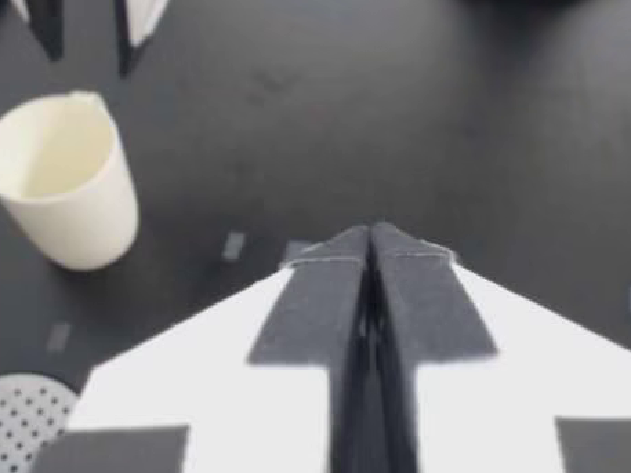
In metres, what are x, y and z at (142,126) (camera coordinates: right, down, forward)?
(-0.115, -0.074, 0.597)

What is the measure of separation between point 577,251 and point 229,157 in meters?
0.228

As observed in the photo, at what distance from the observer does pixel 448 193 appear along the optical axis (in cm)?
54.5

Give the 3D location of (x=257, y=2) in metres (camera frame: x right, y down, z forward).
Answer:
(-0.043, -0.173, 0.647)

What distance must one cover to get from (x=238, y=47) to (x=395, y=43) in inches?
4.38

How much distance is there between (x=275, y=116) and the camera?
0.590 m

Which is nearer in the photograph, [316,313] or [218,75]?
[316,313]

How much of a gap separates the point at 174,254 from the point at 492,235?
19.2 cm

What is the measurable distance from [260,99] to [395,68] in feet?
0.313

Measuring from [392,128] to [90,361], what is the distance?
0.776 ft

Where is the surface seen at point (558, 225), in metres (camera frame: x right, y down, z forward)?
(0.147, -0.007, 0.526)

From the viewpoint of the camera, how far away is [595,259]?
51.2cm

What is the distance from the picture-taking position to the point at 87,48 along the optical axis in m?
0.635

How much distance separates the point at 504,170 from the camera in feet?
1.807

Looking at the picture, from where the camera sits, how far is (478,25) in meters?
0.620

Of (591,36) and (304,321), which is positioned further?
(591,36)

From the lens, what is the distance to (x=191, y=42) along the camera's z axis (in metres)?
0.631

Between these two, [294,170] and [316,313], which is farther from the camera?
[294,170]

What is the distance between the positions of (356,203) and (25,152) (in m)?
0.197

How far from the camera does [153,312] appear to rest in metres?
0.521

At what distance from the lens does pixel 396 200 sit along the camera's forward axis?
1.792 ft
